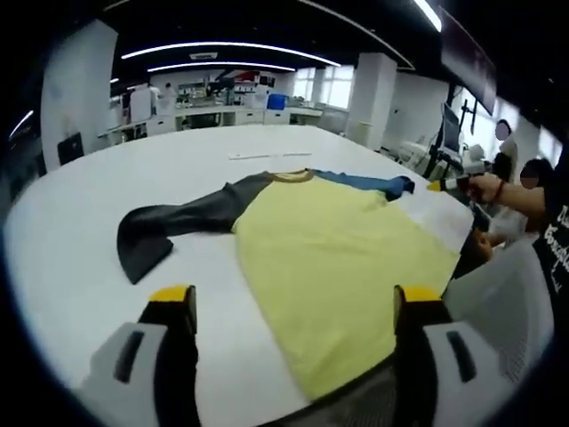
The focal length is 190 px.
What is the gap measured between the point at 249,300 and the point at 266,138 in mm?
758

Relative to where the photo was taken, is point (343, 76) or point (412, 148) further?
point (343, 76)

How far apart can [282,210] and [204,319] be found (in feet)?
0.757

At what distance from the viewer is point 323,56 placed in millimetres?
4388

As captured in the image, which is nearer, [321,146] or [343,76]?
[321,146]

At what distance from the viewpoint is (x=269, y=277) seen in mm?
221

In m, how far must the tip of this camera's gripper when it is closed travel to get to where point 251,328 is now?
0.091

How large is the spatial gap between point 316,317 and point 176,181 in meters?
0.428

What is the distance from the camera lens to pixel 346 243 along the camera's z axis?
0.949ft

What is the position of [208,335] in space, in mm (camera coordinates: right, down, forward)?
(-86, 127, 146)

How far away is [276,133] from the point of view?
91.0 centimetres

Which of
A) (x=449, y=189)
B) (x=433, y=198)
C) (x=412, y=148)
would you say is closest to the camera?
(x=449, y=189)

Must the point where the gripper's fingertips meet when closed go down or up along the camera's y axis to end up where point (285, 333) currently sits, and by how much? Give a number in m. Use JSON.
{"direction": "down", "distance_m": 0.075}

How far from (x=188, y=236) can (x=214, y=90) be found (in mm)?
6423

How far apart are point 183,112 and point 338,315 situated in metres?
2.667

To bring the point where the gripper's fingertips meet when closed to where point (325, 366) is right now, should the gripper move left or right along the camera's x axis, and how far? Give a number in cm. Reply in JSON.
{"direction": "right", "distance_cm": 3.5}

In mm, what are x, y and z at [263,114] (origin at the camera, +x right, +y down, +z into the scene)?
(-394, -1307, 2298)

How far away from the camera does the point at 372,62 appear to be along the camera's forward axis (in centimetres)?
315.5

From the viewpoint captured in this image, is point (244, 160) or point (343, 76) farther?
point (343, 76)

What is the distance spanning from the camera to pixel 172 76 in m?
4.223

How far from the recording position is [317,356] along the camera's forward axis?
0.143 metres

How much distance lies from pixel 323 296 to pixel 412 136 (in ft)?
17.365

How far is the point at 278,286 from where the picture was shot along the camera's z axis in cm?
21.1

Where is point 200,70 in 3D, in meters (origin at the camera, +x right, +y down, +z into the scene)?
(-3.215, -4.876, 4.597)

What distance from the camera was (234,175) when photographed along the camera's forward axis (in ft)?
1.476

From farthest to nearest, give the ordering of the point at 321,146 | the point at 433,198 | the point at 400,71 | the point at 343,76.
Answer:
the point at 343,76
the point at 400,71
the point at 321,146
the point at 433,198

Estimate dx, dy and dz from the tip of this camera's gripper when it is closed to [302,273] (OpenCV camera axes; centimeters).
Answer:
(1.6, 3.0, 10.8)
